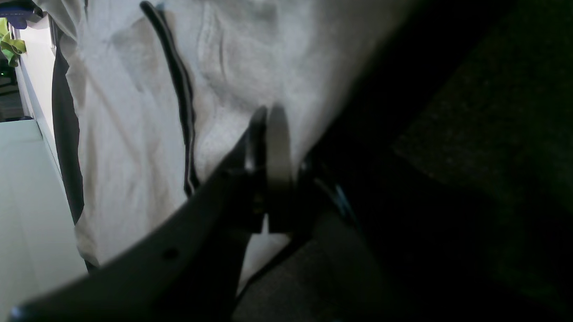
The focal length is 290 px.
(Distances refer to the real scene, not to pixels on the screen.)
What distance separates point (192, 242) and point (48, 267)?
2.822 ft

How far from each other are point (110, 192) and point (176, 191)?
233mm

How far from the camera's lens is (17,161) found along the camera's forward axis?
2.475 ft

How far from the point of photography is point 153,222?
281mm

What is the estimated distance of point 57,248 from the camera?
705mm

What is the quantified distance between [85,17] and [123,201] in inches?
8.04

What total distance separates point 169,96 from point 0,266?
79.2 cm

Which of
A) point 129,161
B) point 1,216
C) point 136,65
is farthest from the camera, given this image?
point 1,216

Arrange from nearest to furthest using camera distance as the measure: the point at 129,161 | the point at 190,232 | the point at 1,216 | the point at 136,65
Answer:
the point at 190,232 < the point at 136,65 < the point at 129,161 < the point at 1,216

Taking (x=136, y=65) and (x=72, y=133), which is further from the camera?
(x=72, y=133)

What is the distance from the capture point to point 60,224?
2.391ft

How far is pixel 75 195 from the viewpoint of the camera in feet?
1.76

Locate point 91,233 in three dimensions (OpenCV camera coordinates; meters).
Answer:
(-0.383, 0.142, 0.568)

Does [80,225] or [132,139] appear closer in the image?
[132,139]

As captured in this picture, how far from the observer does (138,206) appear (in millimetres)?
309

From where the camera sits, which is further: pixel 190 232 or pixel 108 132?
pixel 108 132

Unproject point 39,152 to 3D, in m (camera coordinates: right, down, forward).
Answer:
(-0.674, -0.025, 0.779)

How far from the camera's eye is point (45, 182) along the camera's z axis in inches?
29.74

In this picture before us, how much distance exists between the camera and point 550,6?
0.06 meters

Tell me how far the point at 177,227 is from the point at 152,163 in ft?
0.68

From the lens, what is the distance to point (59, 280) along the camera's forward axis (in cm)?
68.0

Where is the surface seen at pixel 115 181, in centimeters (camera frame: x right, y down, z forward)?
(-21.1, 2.5, 35.6)

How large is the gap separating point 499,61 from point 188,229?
0.269 ft
